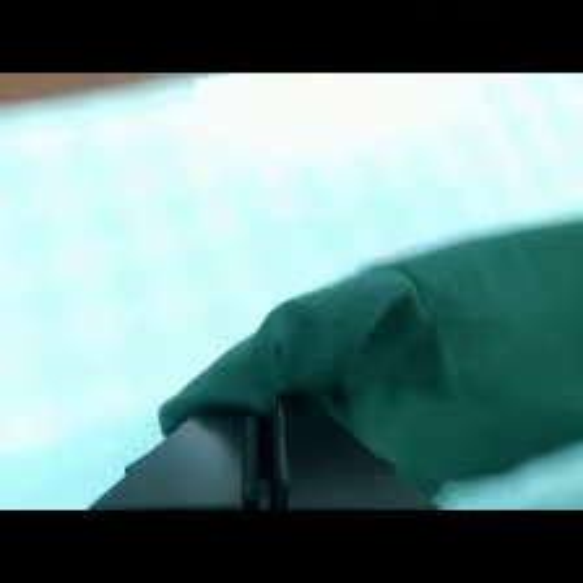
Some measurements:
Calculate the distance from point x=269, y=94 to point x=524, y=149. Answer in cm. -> 34.0 cm
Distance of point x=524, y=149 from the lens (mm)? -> 811 mm
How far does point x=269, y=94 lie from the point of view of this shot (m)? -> 0.752 m
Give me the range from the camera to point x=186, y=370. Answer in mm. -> 607 mm
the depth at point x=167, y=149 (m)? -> 0.695 m
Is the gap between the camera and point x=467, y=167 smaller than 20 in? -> no
